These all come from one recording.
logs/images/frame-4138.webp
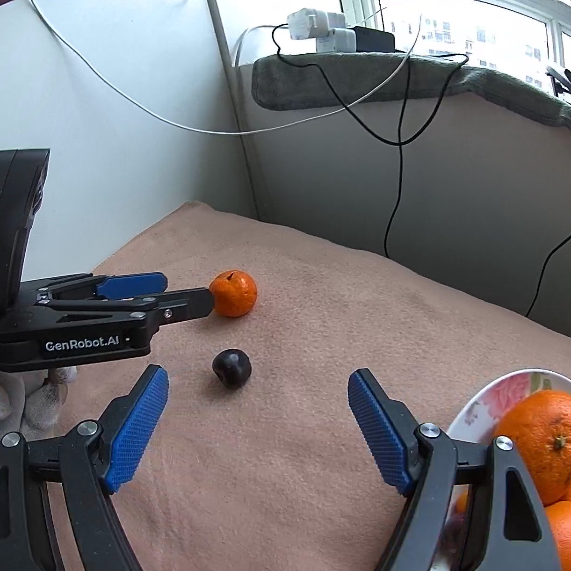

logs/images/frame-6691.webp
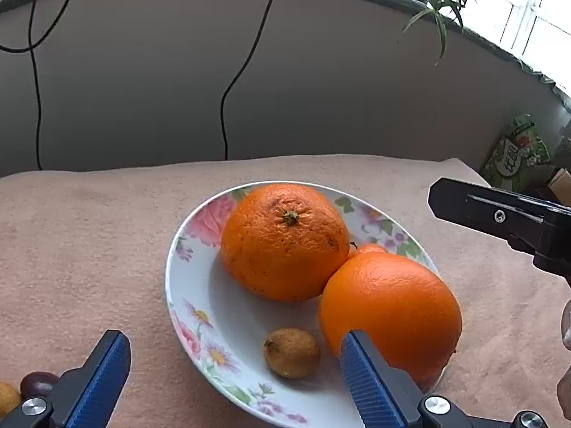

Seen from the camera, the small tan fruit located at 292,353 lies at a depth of 0.168 m.
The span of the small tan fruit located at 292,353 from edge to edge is 0.030 m.
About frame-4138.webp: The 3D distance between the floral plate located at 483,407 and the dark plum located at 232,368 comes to 0.166 m.
